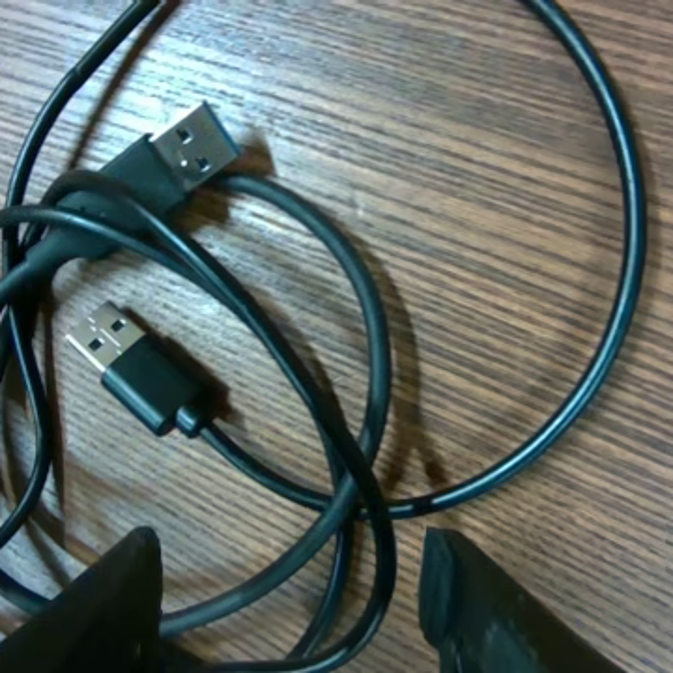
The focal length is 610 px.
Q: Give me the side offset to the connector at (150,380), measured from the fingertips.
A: Left 2.9 centimeters
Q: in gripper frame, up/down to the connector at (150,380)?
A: Up 1.4 centimeters
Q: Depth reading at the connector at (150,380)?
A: 11.8 centimeters
